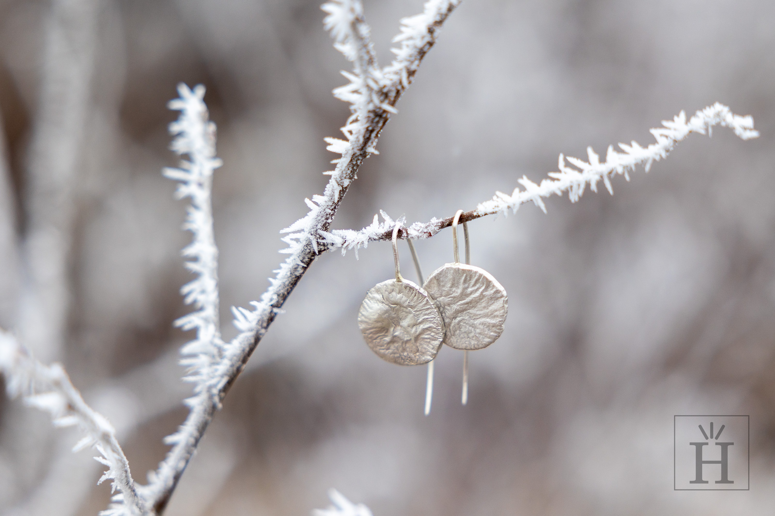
A string stretched from the textured silver disc @ column 401, row 322 to the silver disc earring @ column 467, row 304 would measure 1.2 centimetres.
The camera is separated from the textured silver disc @ column 401, row 322 by 8.1 centimetres.
In this image, the depth of the silver disc earring @ column 467, row 304 is roughly 8.1 centimetres.
Measured in 3D, the distance from the spot at pixel column 200, row 373 to the spot at pixel column 201, row 409 is 0.5 centimetres.
Relative to the camera, the spot at pixel column 364, row 132 sits at a depth of 5.7 centimetres.
The actual distance between the spot at pixel column 367, row 82 and the spot at pixel column 364, row 132 is close to 0.6 centimetres.
From the viewpoint of this photo, the spot at pixel column 200, row 373 is 6.7 centimetres away.
